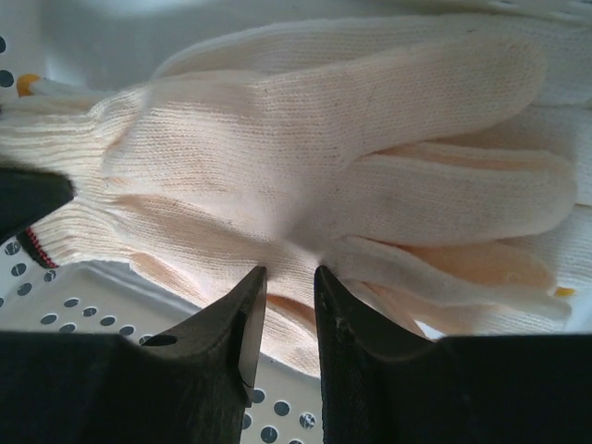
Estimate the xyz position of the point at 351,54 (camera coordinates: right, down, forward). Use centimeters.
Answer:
(1.7, -5.3, 11.2)

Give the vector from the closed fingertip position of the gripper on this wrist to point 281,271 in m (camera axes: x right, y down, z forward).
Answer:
(-0.003, -0.002, -0.007)

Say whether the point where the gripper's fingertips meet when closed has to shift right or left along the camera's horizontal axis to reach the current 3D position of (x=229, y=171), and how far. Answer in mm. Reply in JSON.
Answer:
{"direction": "left", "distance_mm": 19}

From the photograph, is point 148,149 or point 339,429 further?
point 148,149

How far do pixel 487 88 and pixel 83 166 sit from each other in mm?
140

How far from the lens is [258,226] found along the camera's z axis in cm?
13.3

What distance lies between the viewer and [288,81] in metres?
0.10

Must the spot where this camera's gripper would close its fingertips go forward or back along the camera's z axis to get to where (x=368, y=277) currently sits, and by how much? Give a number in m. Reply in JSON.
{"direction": "back", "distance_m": 0.020}

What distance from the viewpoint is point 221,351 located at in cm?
6.4

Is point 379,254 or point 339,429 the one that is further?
point 379,254

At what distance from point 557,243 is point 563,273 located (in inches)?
0.44

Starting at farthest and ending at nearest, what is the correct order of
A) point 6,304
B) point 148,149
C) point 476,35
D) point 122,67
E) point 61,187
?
point 6,304
point 122,67
point 61,187
point 148,149
point 476,35

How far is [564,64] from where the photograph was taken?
9.5cm

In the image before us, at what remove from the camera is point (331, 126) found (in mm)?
105

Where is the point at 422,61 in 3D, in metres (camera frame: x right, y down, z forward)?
(0.034, -0.045, 0.098)

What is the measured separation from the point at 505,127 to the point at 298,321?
103 mm

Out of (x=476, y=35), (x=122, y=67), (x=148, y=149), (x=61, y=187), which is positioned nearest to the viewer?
(x=476, y=35)

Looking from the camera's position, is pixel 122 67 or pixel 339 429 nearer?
pixel 339 429

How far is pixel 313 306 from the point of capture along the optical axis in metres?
0.15

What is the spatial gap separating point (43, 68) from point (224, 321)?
0.18 metres

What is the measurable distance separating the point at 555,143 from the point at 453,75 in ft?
0.12

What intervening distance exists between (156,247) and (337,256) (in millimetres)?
72

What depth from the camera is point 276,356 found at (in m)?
0.17

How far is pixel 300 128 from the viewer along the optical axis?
4.20 inches

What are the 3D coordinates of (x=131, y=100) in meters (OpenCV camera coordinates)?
(-0.056, -0.043, 0.123)

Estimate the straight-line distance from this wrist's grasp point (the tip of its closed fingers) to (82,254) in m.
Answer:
0.10

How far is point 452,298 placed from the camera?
122 millimetres
